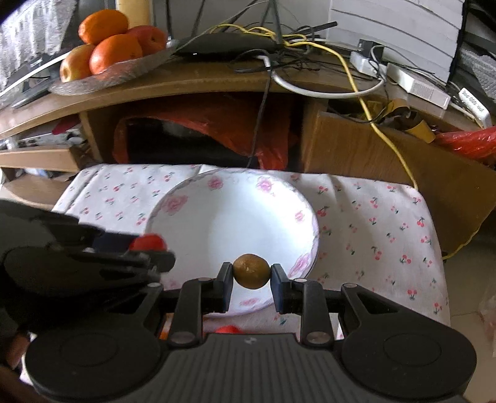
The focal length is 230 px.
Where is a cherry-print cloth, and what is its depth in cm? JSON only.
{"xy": [378, 223], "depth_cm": 26.2}
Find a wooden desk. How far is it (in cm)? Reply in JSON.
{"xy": [198, 83], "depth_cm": 26.6}
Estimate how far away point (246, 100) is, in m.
0.41
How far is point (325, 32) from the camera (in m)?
0.41
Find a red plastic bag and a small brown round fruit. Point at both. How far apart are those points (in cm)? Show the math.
Red plastic bag: pixel (217, 130), depth ≈ 37.0 cm
Small brown round fruit: pixel (250, 271), depth ≈ 12.6 cm
Offset across the image ≈ 18.4 cm
Depth offset = 37.0 - 12.6 = 24.4 cm
Distance = sqrt(offset across the image^2 + depth offset^2) = sqrt(18.4^2 + 24.4^2) = 30.6 cm
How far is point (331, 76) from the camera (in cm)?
28.8
